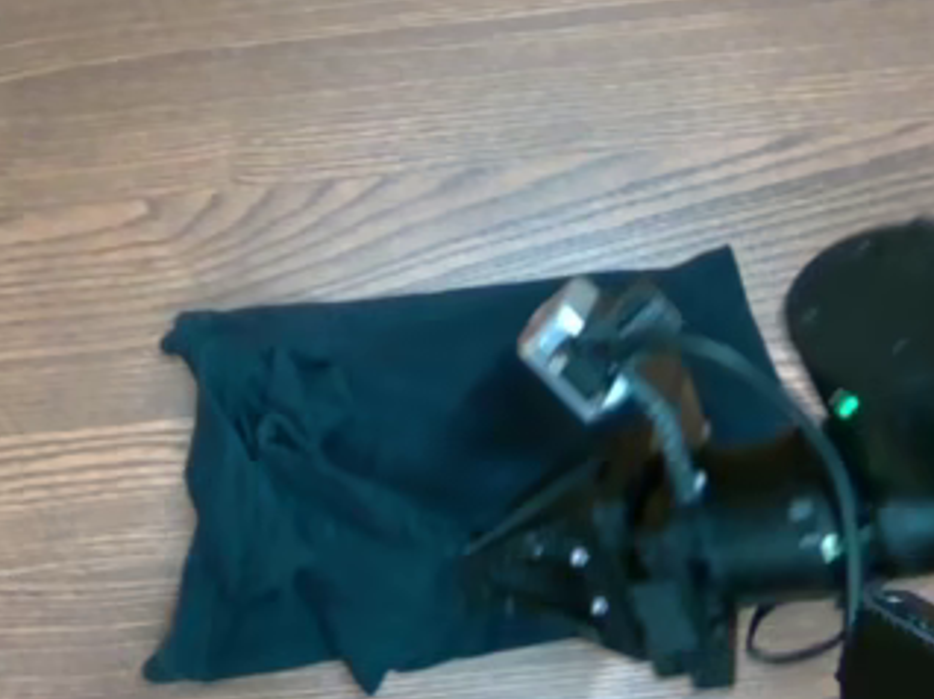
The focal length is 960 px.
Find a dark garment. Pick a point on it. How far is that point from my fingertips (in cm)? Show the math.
Where the fingertips would meet: at (393, 625), depth ≈ 9.5 cm
Dark garment: at (383, 430), depth ≈ 48.3 cm
Forward = object depth - fingertip depth = 48.3 - 9.5 = 38.8 cm
Right of the fingertips ≈ -0.9 cm
Down from the fingertips ≈ 3.8 cm
Total distance = sqrt(forward^2 + right^2 + down^2) = sqrt(38.8^2 + (-0.9)^2 + 3.8^2) = 39.0 cm
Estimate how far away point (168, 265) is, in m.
0.514
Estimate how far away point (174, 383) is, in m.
0.496
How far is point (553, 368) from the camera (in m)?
0.324
